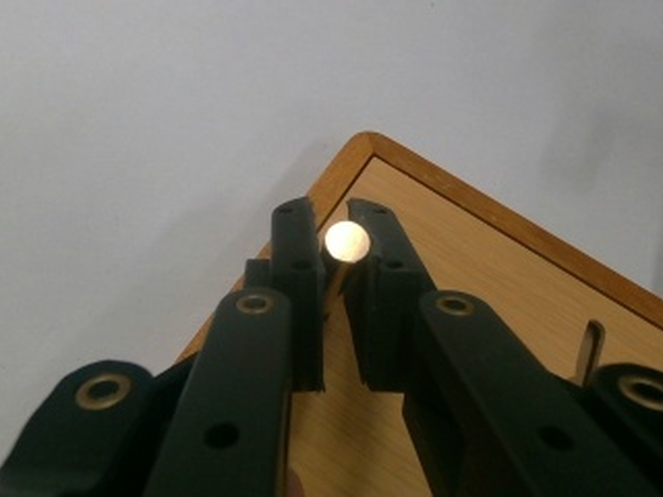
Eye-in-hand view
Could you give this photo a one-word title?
Gripper
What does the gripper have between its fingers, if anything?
It appears to have a slim object with a shiny, round, gold-coloured end between its fingertips.
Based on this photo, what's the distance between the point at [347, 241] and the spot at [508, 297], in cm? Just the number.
4.8
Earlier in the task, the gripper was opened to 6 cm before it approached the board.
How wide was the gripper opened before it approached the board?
It was opened to 6 cm.
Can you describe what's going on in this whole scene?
A dark two-fingered gripper reaches over a wooden board or tray with a raised, darker wooden edge. The board rests on a plain pale surface. A shiny, round-ended object shows between the fingertips, and a small upright piece stands on the board off to the right.
